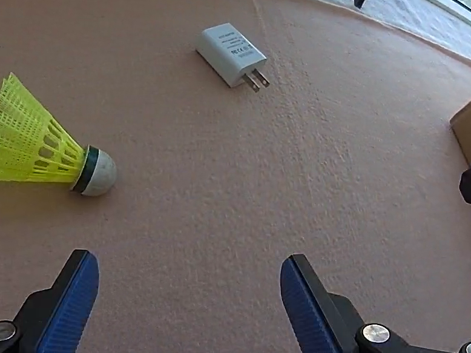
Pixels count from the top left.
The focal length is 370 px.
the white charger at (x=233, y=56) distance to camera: 27 centimetres
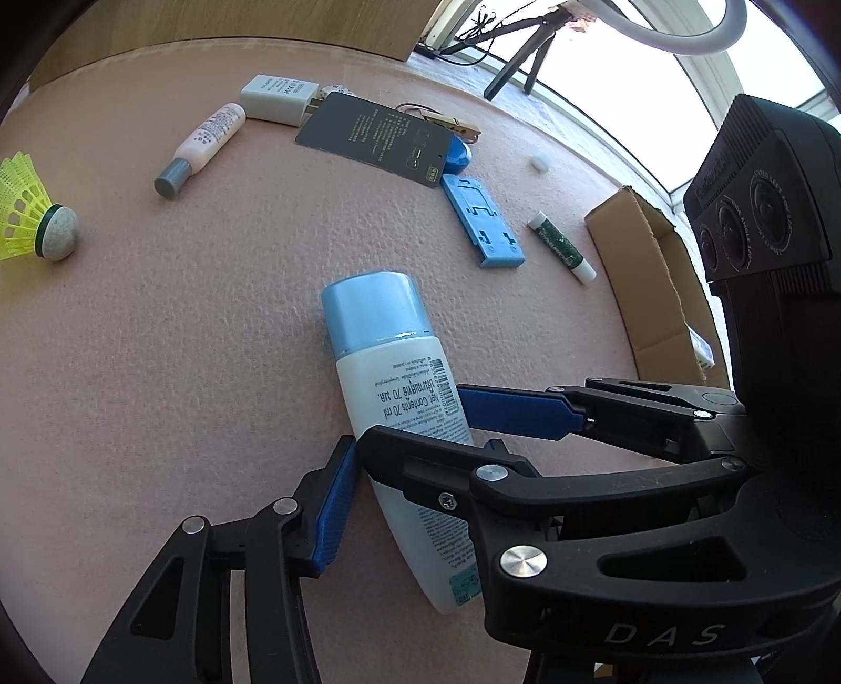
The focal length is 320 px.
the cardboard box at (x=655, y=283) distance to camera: 22 centimetres
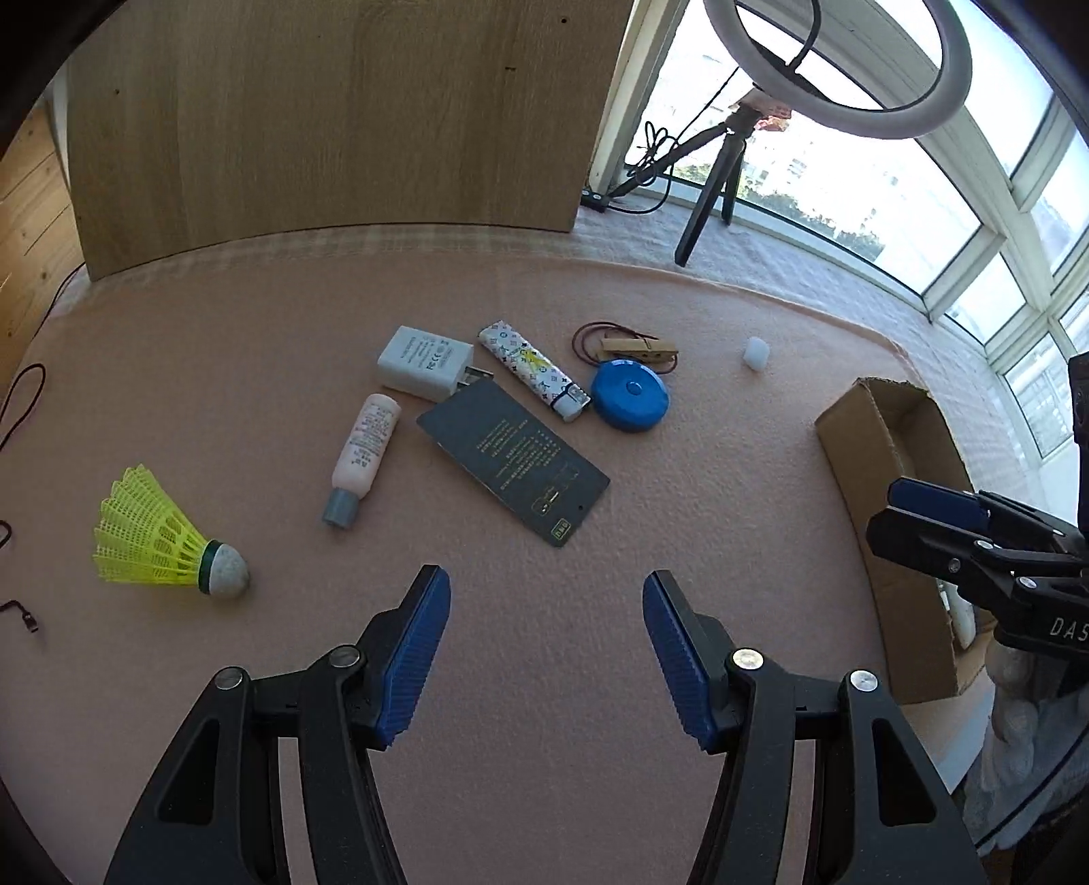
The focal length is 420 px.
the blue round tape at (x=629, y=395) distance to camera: 25 centimetres
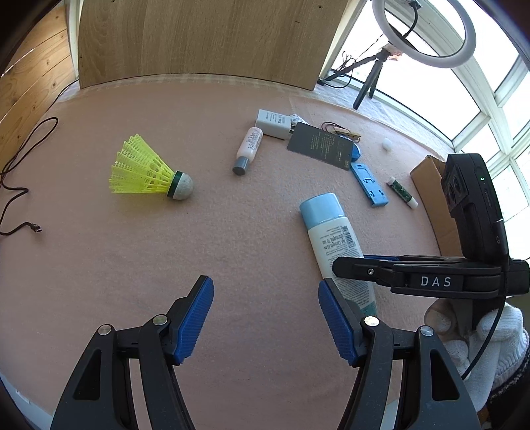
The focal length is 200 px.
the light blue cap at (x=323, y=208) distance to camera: 20 centimetres
